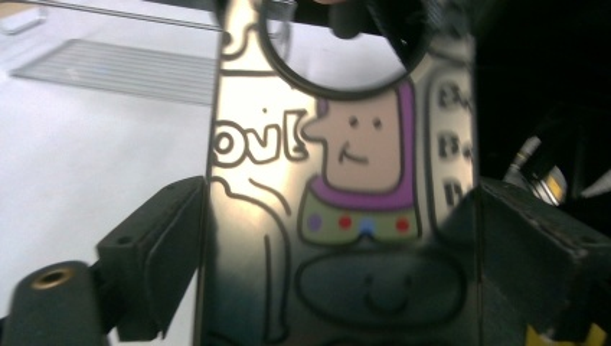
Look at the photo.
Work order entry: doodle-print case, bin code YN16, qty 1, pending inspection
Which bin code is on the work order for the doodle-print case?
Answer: Bin code YN16
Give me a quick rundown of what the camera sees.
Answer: A gripper is holding a flat, phone-case-like item covered in cartoon doodles, with a large round opening near the top. Behind it is a white surface with a metal wire rack on the left. The right side is mostly dark, with some blurry clutter.
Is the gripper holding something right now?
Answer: Yes, it has a flat item with cartoon drawings between its jaws.
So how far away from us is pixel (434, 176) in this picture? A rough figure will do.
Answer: Roughly 0.08 meters.
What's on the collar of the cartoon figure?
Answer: Colored dots on a green band
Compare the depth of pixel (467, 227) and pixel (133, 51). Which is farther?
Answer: Pixel (133, 51).
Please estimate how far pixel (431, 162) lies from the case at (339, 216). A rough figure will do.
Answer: Roughly 0.03 meters.
